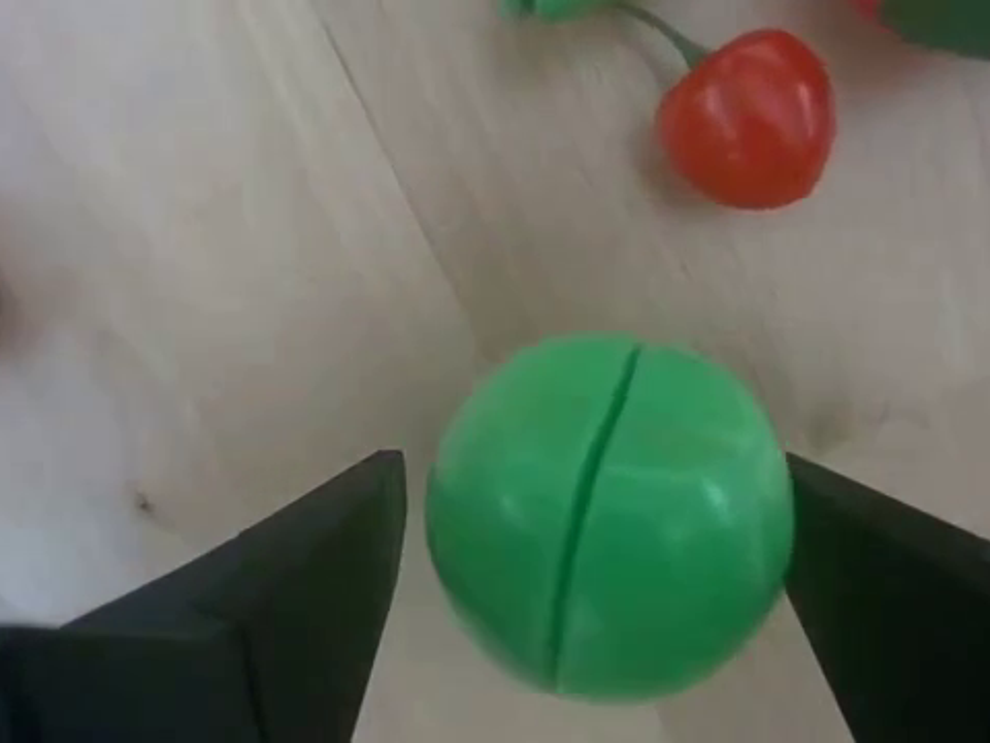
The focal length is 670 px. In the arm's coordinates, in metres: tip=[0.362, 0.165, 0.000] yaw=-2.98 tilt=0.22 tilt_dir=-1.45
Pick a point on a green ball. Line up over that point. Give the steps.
Green ball: pixel (605, 512)
Where the gripper would land: (600, 480)
Offset right in the image ≈ -0.002 m
Offset up in the image ≈ 0.005 m, after correcting for the viewing angle (in raw pixels, the point is below the landing spot)
Image right, in the arm's axes = (cos(yaw), sin(yaw)) = (cos(-2.98), sin(-2.98)) = (-0.987, -0.161)
Image up, in the arm's axes = (-sin(yaw), cos(yaw)) = (0.161, -0.987)
Move = offset right × image right + offset up × image up = -0.002 × (-0.987, -0.161) + 0.005 × (0.161, -0.987) = (0.003, -0.005) m
Target = tip + move = (0.362, 0.165) + (0.003, -0.005) = (0.365, 0.160) m
Length of the move = √(0.003² + (-0.005)²) = 0.006 m
Lined up already (within 0.02 m)? 0.006 < 0.02, so yes
